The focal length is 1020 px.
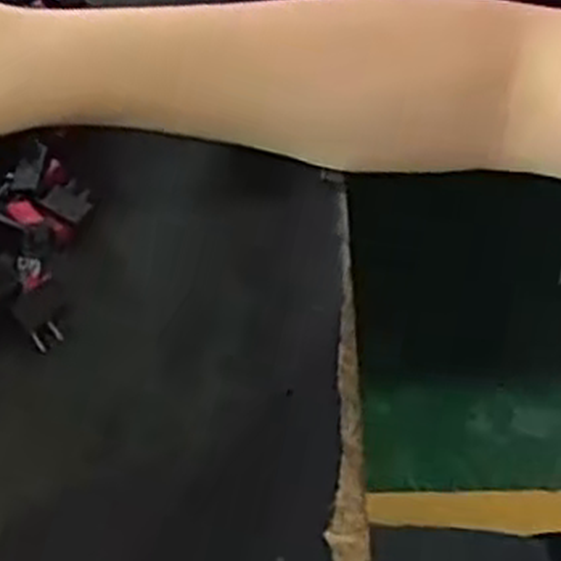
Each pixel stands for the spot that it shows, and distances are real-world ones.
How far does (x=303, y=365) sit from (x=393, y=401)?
0.757m

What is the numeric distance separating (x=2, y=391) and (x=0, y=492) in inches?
1.40

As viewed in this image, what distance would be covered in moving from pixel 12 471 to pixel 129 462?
4.0 centimetres

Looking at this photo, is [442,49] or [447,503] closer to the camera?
[442,49]

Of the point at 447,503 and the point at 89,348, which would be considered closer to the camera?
the point at 89,348

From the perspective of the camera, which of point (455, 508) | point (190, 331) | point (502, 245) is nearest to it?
point (190, 331)

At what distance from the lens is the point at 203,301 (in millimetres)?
378

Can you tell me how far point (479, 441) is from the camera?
1114 millimetres

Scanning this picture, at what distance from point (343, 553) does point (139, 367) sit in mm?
98

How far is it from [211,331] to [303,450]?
56 mm

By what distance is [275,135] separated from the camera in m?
0.384

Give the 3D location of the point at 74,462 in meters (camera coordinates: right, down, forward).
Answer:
(-0.071, 0.063, 0.350)

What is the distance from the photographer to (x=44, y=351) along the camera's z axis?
365mm

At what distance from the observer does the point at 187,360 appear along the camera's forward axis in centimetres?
36.9

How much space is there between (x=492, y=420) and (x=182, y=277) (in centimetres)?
79.3

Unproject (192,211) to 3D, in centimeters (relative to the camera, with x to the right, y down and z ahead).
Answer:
(-3.4, -2.7, 39.5)

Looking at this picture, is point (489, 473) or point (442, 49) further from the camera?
point (489, 473)

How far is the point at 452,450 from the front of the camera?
1.110 m

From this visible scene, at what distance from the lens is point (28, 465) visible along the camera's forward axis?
1.139 ft

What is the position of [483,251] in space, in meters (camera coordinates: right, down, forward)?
(0.210, -0.030, 1.069)

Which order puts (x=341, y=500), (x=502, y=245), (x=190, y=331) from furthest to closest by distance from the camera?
(x=502, y=245)
(x=190, y=331)
(x=341, y=500)

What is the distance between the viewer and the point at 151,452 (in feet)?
1.160

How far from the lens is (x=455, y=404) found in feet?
3.623
